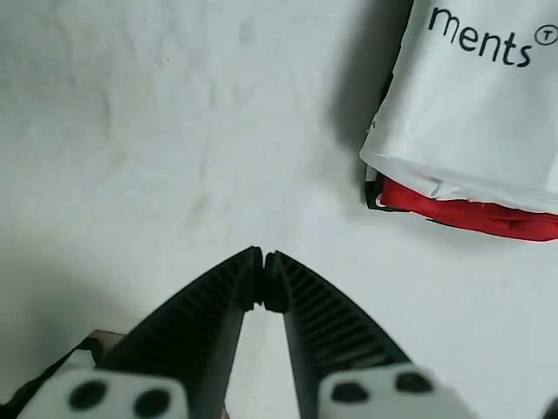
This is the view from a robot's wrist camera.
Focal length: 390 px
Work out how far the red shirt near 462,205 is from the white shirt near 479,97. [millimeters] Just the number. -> 65
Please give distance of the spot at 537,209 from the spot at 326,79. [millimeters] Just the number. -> 148
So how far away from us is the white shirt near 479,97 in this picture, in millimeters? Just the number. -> 218
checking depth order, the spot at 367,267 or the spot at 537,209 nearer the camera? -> spot at 537,209
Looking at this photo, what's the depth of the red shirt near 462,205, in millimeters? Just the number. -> 244
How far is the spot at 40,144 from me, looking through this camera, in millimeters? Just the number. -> 222
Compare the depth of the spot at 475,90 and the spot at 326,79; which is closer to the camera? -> spot at 475,90
